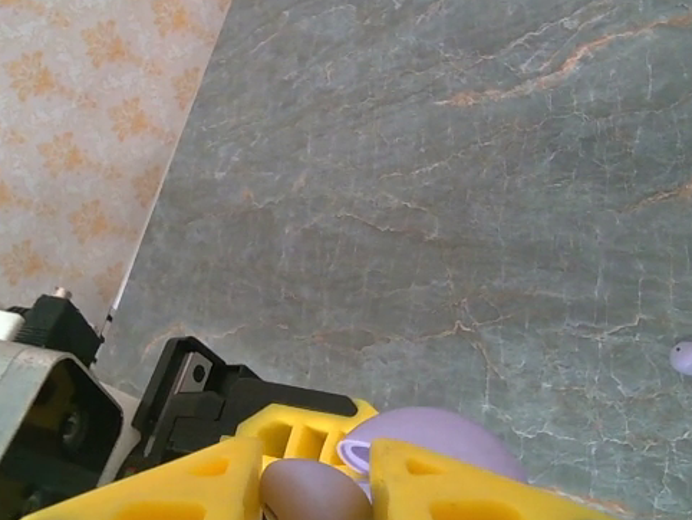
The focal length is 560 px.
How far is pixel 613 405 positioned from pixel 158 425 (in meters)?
0.236

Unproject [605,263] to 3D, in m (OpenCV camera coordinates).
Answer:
(0.144, 0.002, 0.318)

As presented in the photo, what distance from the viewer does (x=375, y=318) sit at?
41.4cm

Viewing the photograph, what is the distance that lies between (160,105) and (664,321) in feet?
2.091

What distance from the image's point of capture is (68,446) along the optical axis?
126mm

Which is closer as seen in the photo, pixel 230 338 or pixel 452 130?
pixel 452 130

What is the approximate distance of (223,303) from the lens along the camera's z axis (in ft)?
1.766

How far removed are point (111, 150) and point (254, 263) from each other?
1.033 feet

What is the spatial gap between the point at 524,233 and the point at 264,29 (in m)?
0.394

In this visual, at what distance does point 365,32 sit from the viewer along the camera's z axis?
49.2cm

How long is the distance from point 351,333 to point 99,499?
359mm

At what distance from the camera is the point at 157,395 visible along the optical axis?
181 millimetres

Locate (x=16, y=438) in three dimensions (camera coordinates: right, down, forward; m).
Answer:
(-0.066, 0.036, 0.109)

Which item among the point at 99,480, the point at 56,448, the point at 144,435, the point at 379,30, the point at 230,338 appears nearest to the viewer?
the point at 56,448

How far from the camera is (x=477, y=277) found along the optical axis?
367mm

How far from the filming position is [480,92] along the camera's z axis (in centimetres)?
39.8

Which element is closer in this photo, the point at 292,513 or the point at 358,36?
the point at 292,513

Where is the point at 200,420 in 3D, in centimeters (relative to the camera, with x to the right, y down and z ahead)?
(-4.3, 4.7, 16.4)

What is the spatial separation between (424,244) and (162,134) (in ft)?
1.574

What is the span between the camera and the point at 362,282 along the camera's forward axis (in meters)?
0.430

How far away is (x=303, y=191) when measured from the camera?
498 millimetres

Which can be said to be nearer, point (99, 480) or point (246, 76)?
point (99, 480)

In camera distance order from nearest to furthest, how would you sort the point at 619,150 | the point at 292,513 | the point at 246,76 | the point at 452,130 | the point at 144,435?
the point at 292,513, the point at 144,435, the point at 619,150, the point at 452,130, the point at 246,76
